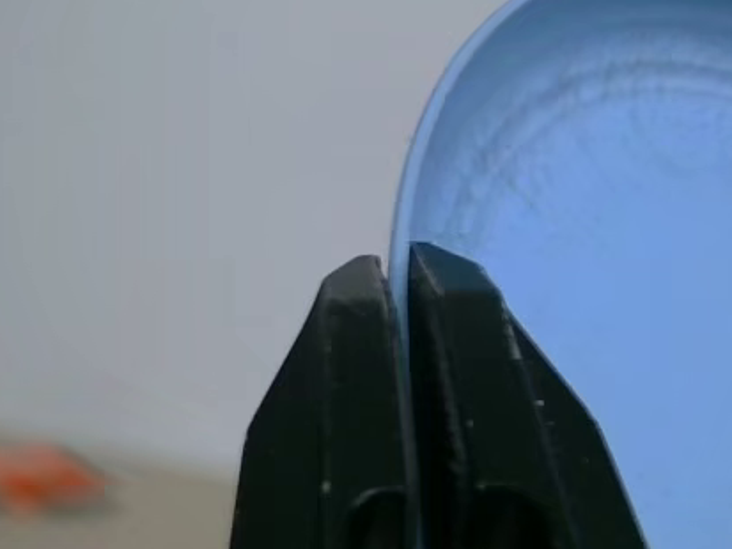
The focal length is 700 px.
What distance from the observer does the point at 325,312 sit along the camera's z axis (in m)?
0.075

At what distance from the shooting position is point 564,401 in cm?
7.1

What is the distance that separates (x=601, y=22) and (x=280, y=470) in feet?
0.385

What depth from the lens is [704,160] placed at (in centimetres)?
15.2

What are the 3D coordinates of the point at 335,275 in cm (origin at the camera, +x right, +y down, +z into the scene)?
(-0.4, 0.0, 8.2)

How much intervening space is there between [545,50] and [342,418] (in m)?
0.095

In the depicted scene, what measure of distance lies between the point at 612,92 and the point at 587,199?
2.5 cm

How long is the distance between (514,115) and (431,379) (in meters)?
0.072

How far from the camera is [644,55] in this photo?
0.150 meters

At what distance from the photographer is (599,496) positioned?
0.213 ft

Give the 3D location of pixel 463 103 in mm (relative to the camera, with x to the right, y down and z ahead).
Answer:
(17, -30, 121)

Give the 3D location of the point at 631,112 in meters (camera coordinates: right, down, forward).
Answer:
(0.055, -0.034, 0.147)

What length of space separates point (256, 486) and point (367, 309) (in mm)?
22

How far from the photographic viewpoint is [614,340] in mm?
133

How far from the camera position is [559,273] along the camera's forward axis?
0.437 ft

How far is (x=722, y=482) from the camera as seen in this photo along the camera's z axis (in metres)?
0.126

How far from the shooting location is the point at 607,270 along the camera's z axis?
0.136 metres
